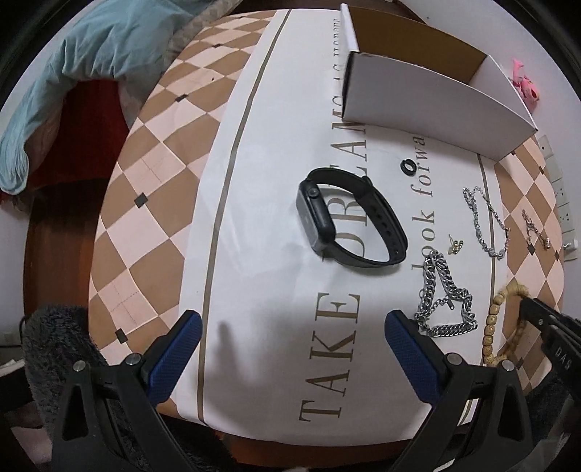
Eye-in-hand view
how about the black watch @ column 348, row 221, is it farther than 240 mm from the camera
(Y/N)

N

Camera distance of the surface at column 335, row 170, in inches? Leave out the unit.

5.2

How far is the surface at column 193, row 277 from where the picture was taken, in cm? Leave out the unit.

14.5

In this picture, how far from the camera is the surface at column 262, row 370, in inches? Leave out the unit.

5.2

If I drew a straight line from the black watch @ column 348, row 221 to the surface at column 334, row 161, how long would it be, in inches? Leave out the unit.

1.9

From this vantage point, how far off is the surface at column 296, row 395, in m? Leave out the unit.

0.127

